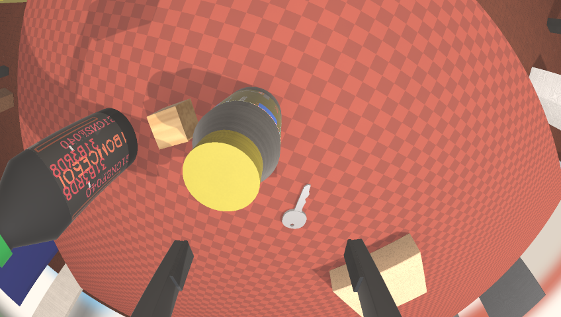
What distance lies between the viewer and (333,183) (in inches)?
7.26

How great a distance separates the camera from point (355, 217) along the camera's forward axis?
0.662 ft

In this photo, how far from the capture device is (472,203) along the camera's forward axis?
0.652 feet

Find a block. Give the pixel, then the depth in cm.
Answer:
(173, 124), 13.5 cm

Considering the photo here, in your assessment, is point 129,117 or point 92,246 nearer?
point 129,117

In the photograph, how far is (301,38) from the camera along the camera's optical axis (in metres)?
0.133

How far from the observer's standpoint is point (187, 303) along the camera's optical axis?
30.4 cm

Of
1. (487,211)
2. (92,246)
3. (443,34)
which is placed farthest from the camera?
(92,246)

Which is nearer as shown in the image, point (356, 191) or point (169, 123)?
point (169, 123)

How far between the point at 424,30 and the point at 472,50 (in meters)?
0.061

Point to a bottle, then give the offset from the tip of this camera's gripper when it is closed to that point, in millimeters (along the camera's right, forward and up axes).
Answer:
(234,150), offset (-7, -49, 58)

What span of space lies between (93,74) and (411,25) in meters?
0.275

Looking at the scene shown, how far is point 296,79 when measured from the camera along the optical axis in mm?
147

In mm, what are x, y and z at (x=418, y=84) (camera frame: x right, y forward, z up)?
(111, 143, 59)

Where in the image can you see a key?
(297, 212)

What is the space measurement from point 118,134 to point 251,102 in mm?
126

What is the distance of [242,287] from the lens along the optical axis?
26.3 centimetres

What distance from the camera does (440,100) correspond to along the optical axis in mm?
148

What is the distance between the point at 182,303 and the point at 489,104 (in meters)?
0.532

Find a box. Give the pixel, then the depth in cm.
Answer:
[393,270], 19.8 cm

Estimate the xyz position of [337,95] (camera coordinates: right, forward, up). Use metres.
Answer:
(0.042, 0.151, 0.046)
